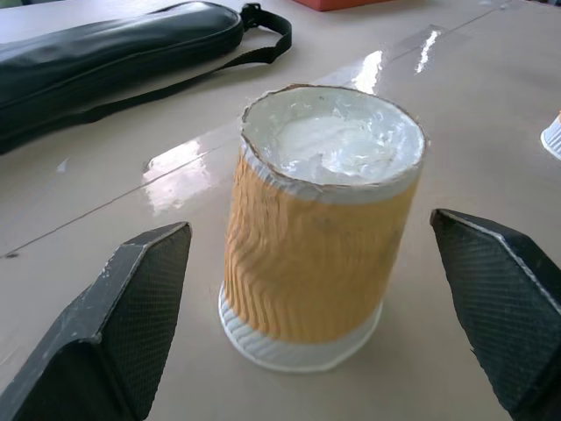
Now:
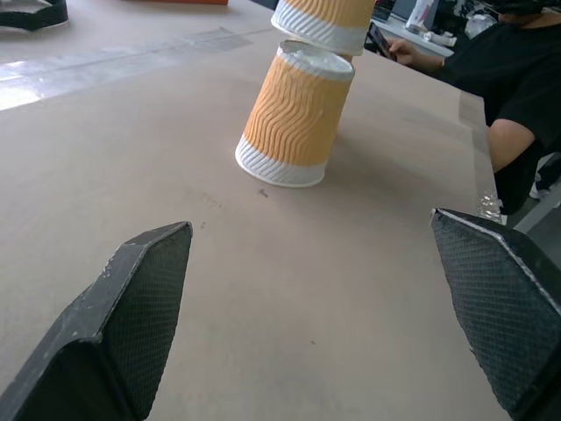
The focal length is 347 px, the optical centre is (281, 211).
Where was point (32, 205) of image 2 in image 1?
hidden
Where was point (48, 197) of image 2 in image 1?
hidden
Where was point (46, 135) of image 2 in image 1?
hidden
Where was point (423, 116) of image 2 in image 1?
out of view
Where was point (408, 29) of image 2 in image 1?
out of view
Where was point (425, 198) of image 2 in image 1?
out of view
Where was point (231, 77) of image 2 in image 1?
[468, 88]
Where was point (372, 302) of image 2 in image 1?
out of view
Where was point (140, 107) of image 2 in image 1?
hidden
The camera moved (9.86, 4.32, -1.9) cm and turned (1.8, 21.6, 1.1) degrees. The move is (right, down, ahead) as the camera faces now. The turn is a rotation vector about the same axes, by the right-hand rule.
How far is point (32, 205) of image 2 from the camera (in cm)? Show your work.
Same point in image 1: hidden, so can't triangulate
Depth ≈ 17.5 cm
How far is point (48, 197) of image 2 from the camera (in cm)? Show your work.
Same point in image 1: hidden, so can't triangulate
Depth ≈ 18.2 cm
